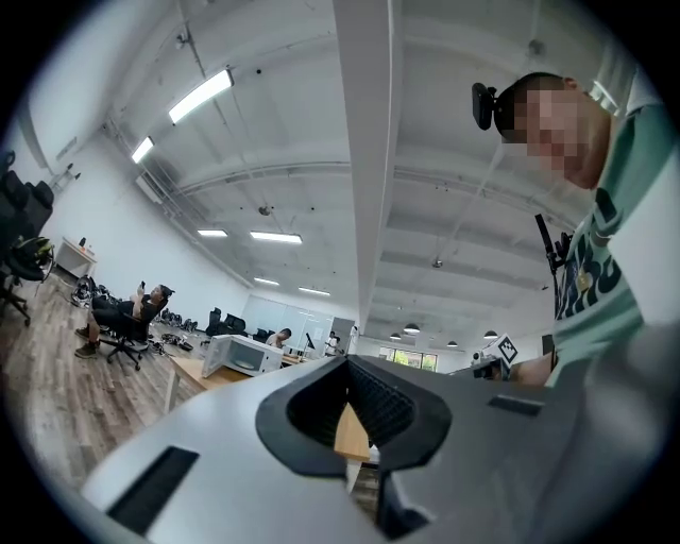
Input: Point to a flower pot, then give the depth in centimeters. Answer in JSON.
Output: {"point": null, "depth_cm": null}
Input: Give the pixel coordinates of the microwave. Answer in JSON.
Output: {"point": [243, 357]}
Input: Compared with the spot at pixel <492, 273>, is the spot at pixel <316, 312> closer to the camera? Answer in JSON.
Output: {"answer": false}
